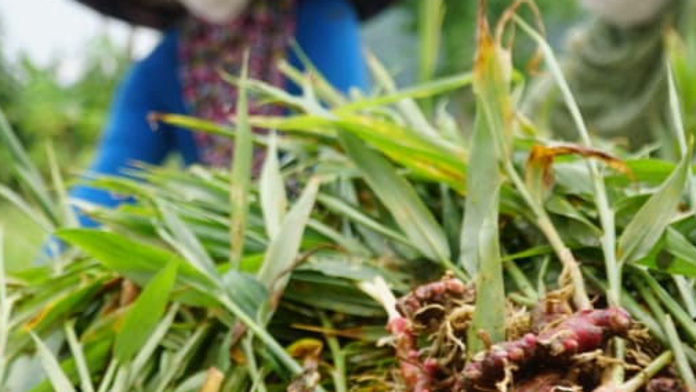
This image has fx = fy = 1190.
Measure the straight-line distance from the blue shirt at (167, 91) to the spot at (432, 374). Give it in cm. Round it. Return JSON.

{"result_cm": 106}

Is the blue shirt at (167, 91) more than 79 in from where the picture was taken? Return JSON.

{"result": false}

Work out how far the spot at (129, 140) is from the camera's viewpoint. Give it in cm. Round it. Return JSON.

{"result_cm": 153}

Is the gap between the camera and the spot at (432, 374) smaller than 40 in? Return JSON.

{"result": true}

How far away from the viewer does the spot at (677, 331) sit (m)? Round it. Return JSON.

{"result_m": 0.56}

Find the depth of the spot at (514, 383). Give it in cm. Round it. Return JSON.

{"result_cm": 51}

